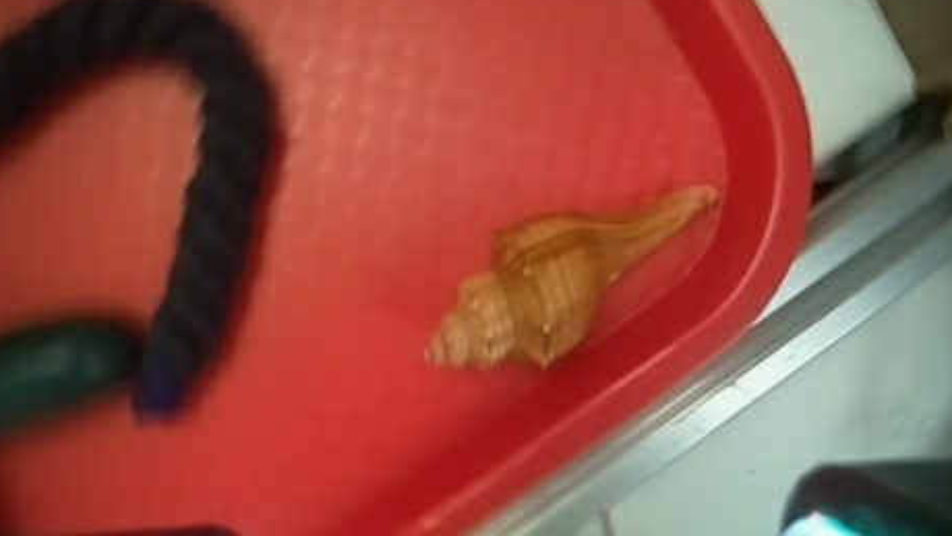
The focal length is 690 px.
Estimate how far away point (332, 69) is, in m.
0.166
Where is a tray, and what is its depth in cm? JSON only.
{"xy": [772, 133], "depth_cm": 17.1}
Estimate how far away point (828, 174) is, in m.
0.198
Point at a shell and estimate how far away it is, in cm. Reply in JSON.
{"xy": [551, 282], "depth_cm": 15.7}
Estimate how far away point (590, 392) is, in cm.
17.8
